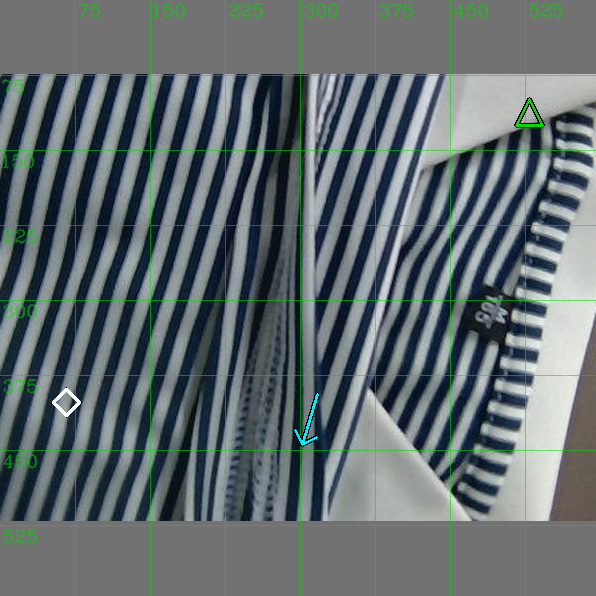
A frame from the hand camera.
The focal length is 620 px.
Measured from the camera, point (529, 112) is seven inches away.
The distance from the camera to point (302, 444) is six inches.
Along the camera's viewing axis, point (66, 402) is six inches out.
